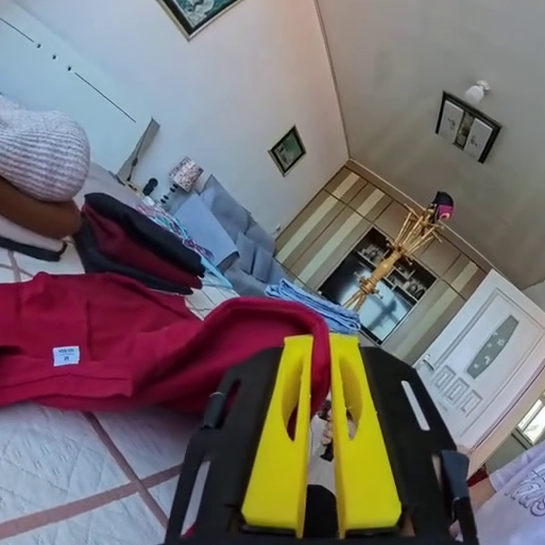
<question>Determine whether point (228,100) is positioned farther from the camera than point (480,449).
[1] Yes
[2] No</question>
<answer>1</answer>
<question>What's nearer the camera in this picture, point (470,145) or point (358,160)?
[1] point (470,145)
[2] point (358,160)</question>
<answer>1</answer>
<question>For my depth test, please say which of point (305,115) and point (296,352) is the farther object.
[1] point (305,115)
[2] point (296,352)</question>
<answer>1</answer>
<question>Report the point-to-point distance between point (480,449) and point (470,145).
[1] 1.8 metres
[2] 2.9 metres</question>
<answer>2</answer>
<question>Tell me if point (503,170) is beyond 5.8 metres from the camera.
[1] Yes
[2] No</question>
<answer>2</answer>
